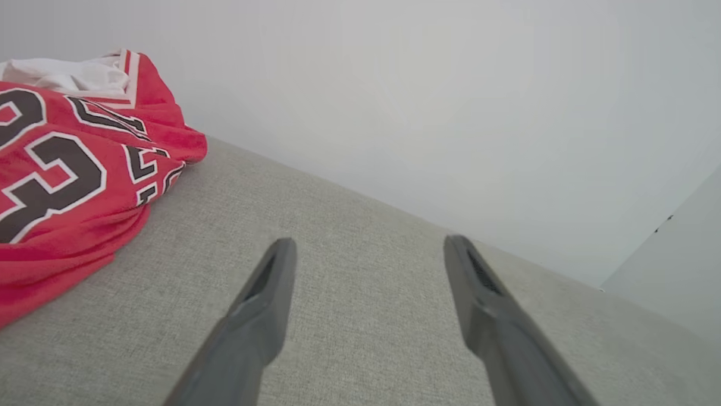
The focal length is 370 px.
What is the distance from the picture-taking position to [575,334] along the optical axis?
365 millimetres

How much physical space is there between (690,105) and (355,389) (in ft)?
2.39

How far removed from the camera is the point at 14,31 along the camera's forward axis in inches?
19.33

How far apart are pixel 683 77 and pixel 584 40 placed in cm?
19.9

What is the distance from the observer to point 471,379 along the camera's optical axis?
0.884ft

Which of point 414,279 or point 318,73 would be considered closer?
point 414,279

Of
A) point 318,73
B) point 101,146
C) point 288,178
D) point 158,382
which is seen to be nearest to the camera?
point 158,382

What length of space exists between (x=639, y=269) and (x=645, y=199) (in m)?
0.20

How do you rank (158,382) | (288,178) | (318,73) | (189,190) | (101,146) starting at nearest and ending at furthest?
1. (158,382)
2. (101,146)
3. (189,190)
4. (288,178)
5. (318,73)

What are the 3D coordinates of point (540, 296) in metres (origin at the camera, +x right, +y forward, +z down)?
(0.197, 0.401, 0.102)

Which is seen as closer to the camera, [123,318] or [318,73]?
[123,318]

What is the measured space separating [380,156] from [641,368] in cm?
42.8

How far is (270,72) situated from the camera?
1.753ft

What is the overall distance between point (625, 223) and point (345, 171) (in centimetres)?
56.1

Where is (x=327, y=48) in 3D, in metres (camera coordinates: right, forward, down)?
(-0.046, 0.522, -0.221)

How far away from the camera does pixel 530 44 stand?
21.03 inches

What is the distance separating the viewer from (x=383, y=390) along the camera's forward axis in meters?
0.24

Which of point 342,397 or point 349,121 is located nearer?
point 342,397

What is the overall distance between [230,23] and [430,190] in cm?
39.9

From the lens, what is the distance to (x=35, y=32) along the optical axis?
49.4 cm

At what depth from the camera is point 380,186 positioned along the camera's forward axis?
25.04 inches

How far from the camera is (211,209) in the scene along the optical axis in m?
0.32

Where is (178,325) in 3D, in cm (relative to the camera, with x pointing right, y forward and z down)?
(-10.7, 22.3, 7.2)
